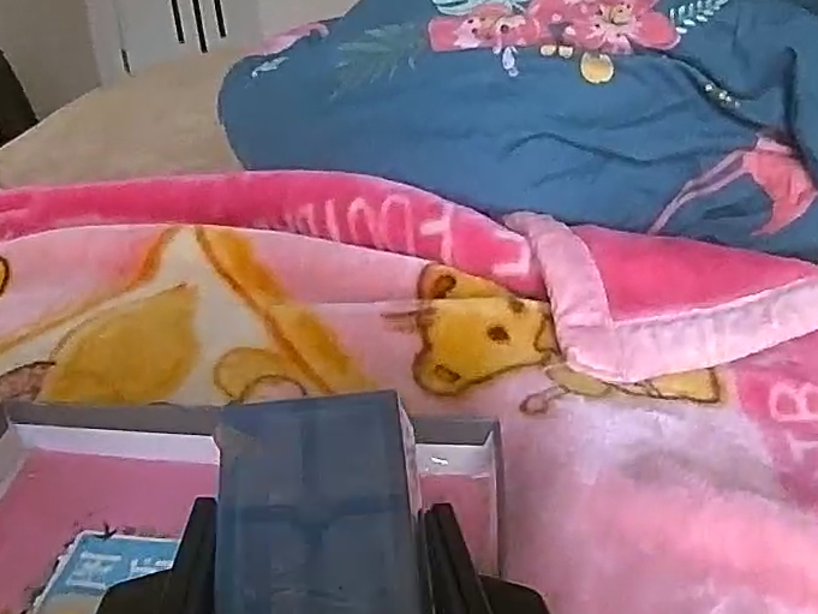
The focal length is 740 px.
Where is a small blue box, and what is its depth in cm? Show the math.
Pixel: (318, 552)
Opposite edges: (217, 549), (416, 531)
Span in the image = sqrt((416 - 217)**2 + (549 - 531)**2) = 200 px
Actual span ~ 2.9 cm
Distance from the camera = focal length * actual span / span in the image = 740 * 2.9 / 200 = 10.7 cm
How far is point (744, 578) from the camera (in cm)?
29.0
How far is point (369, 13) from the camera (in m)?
0.711
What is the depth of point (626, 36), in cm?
50.2
